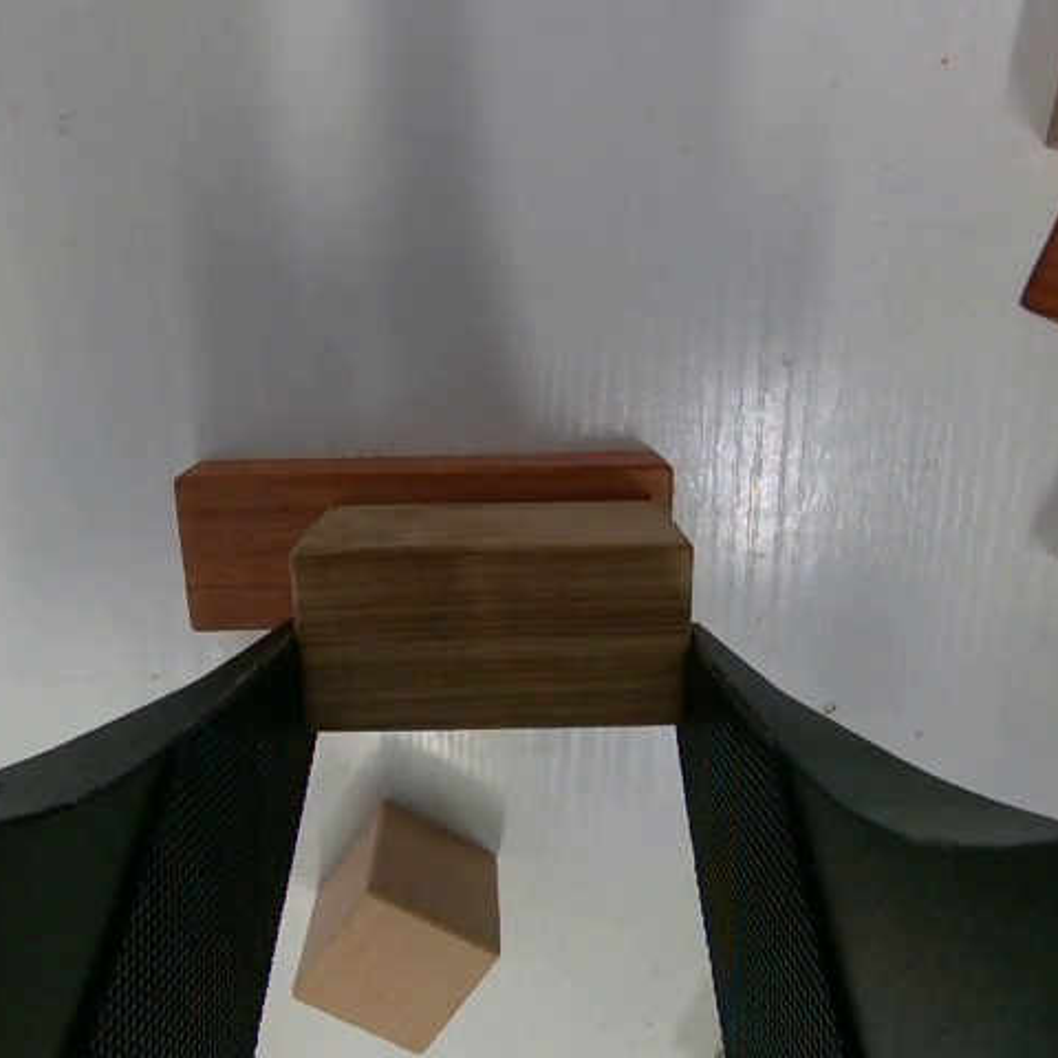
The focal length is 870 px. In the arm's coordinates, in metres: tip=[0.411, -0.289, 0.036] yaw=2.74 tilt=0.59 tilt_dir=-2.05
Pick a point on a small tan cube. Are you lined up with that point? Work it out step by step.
Small tan cube: at (406, 920)
Spot straight below the gripper: (498, 637)
Gap right in the image ≈ -0.018 m
Gap up in the image ≈ -0.057 m
Image right, in the arm's axes = (cos(yaw), sin(yaw)) = (cos(2.74), sin(2.74)) = (-0.920, 0.391)
Image up, in the arm's axes = (-sin(yaw), cos(yaw)) = (-0.391, -0.920)
Move = gap right × image right + gap up × image up = -0.018 × (-0.920, 0.391) + (-0.057) × (-0.391, -0.920) = (0.039, 0.045) m
Target = tip + move = (0.411, -0.289) + (0.039, 0.045) = (0.450, -0.244) m
Distance to move = √(0.039² + 0.045²) = 0.060 m
Lined up (within 0.02 m)? 0.060 ≥ 0.02, so no
